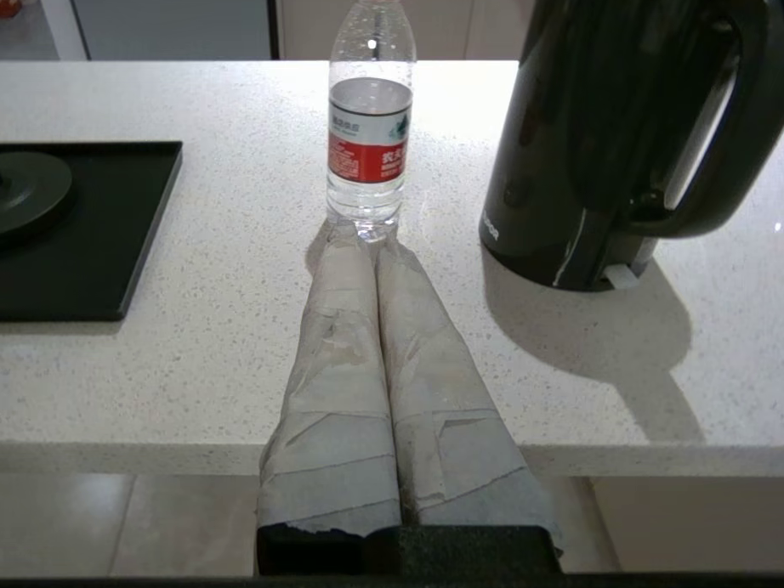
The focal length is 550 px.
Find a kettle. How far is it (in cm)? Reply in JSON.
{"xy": [621, 132], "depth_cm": 32.3}
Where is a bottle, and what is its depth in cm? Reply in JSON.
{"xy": [368, 125], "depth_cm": 38.4}
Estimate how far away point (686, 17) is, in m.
0.278
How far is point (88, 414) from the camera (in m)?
0.342
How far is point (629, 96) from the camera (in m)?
0.309
